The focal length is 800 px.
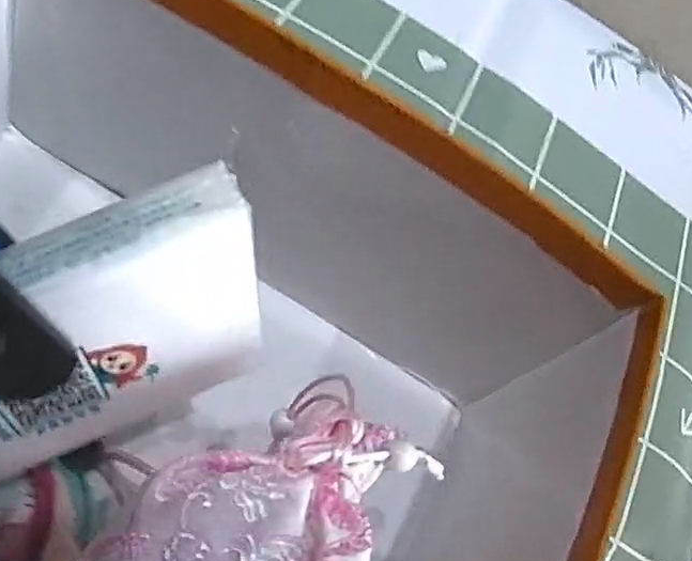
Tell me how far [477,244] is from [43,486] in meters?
0.146

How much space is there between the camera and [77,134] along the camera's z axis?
266 millimetres

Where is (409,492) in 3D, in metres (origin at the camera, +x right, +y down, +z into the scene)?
(0.023, 0.074, 0.276)

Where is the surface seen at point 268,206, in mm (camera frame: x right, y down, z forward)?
(-25, -24, 260)

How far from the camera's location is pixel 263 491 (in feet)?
0.476

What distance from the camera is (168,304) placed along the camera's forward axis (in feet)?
0.498

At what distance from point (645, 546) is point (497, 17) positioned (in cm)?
28.4

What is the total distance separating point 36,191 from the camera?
272mm

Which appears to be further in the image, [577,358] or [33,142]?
[33,142]

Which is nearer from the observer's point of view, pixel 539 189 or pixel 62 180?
pixel 62 180

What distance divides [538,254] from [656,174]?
0.771 feet

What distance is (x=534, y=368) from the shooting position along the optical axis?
26.8cm

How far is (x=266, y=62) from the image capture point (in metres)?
0.210

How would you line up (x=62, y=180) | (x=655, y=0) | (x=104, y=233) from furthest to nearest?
(x=655, y=0) > (x=62, y=180) > (x=104, y=233)

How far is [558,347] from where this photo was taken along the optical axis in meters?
0.255

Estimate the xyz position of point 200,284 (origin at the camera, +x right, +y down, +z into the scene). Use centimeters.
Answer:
(-2.8, 0.1, 15.3)

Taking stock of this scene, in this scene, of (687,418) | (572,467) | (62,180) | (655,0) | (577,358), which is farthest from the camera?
(655,0)

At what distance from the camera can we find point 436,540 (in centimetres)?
25.8

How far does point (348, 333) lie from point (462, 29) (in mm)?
201

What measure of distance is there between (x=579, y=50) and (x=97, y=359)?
0.379 meters

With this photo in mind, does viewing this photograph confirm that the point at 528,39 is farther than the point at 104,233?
Yes

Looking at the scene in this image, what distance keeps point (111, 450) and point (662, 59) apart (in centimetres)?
43.9

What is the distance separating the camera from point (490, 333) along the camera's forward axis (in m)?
0.267
